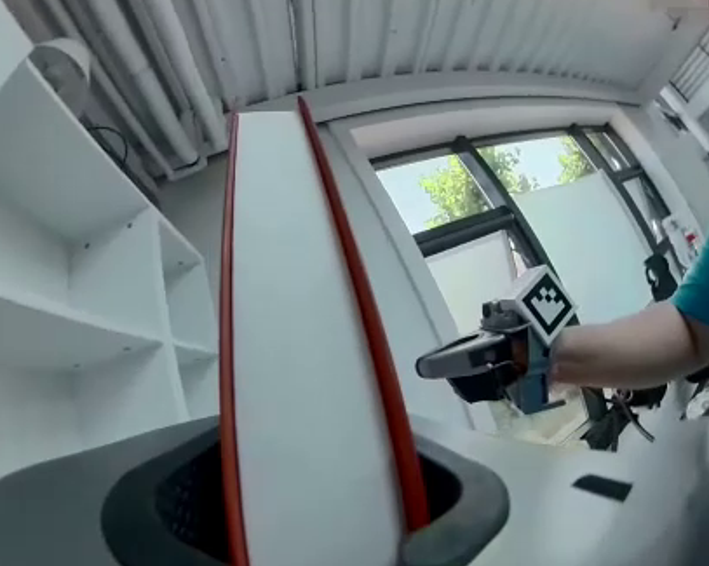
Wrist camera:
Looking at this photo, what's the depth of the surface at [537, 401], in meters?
0.285 meters
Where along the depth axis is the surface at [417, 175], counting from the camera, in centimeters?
182.6 centimeters
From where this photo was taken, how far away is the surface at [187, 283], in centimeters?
70.1 centimeters
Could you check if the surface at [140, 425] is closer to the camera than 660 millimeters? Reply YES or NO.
YES
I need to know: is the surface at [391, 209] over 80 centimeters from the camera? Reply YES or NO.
YES
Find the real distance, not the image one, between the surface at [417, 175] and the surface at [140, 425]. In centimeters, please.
199.1 centimeters
